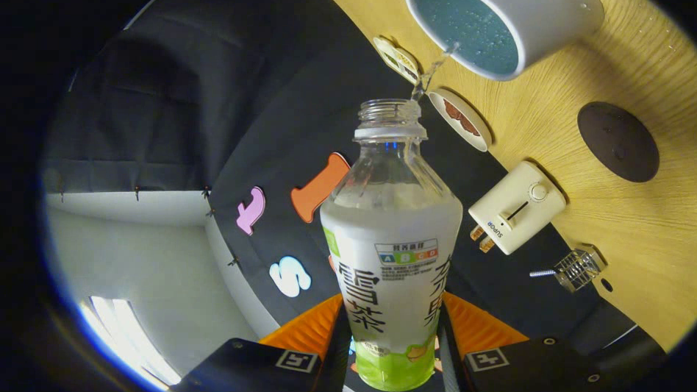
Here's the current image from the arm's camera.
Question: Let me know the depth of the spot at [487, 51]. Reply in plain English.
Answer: Seen from the camera, the spot at [487, 51] lies at a depth of 0.102 meters.

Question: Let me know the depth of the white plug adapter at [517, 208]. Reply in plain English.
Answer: The estimated depth of the white plug adapter at [517, 208] from the camera is 0.339 meters.

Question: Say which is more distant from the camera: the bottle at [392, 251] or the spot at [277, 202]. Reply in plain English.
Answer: Ranking the bottle at [392, 251] and the spot at [277, 202] by depth, the farther comes out as the spot at [277, 202].

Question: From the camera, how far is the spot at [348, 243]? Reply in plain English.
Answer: The spot at [348, 243] has a depth from the camera of 0.083 meters.

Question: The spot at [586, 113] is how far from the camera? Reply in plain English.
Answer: Relative to the camera, the spot at [586, 113] sits at a depth of 0.128 meters.

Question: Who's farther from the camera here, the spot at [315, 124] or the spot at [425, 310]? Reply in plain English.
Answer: For the spot at [315, 124] versus the spot at [425, 310], the deeper object is the spot at [315, 124].

